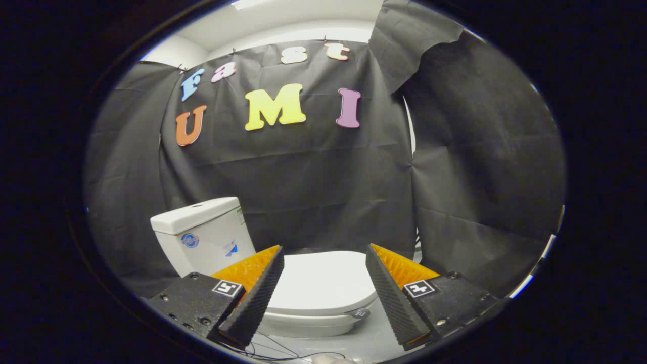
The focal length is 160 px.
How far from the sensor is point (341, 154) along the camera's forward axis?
3.381 feet

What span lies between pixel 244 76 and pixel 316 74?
550 millimetres

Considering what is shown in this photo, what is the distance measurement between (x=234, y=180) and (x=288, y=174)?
39.3cm

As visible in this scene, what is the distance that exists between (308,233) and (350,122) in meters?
0.93

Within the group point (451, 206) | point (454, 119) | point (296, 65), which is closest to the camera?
point (454, 119)

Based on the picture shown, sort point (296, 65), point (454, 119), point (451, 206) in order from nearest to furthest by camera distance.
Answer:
1. point (454, 119)
2. point (451, 206)
3. point (296, 65)

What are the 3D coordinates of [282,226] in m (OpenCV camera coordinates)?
(-0.326, 0.343, 1.093)

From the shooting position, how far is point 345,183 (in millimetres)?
1079

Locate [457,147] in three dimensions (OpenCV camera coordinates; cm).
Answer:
(54.2, -17.7, 50.0)

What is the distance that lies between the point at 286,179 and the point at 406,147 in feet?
2.57

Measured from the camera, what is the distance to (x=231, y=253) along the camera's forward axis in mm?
442

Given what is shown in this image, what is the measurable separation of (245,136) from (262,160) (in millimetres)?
221

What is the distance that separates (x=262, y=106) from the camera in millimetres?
882

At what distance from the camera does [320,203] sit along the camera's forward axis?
1.09 m

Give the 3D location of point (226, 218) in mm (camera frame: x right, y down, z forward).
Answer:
(-355, 136, 478)

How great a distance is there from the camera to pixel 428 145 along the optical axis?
0.70 meters

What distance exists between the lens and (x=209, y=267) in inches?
11.81

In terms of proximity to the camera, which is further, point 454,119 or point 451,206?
point 451,206

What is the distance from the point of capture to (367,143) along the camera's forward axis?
1.01 meters

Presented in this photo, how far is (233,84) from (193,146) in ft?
2.03

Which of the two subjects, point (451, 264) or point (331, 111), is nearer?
point (451, 264)

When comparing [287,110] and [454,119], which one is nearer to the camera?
[454,119]

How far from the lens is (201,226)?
1.089 ft
